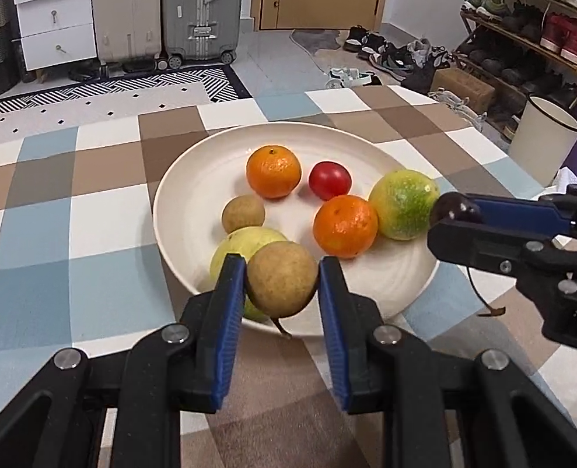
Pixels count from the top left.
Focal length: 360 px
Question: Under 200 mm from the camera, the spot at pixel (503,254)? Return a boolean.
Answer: True

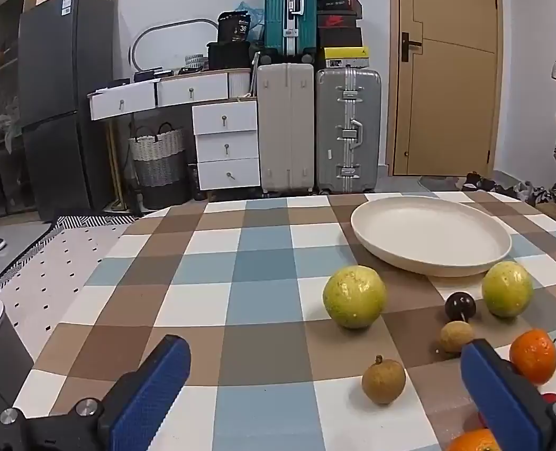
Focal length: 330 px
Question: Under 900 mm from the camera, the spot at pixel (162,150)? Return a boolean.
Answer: False

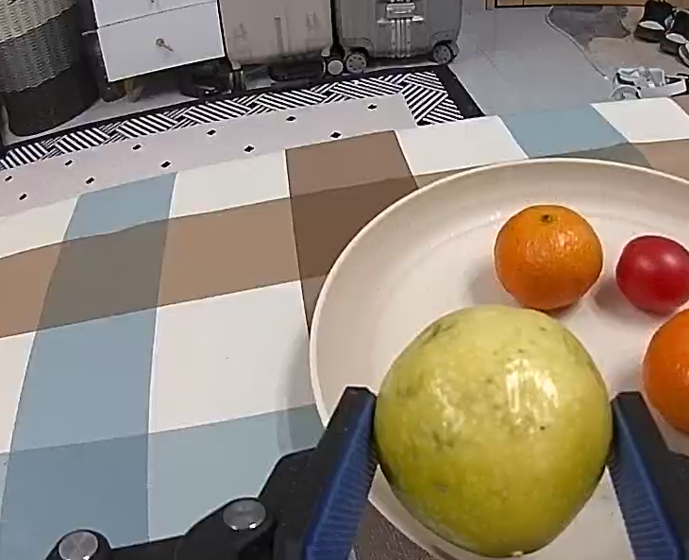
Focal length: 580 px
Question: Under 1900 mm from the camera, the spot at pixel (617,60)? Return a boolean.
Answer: True

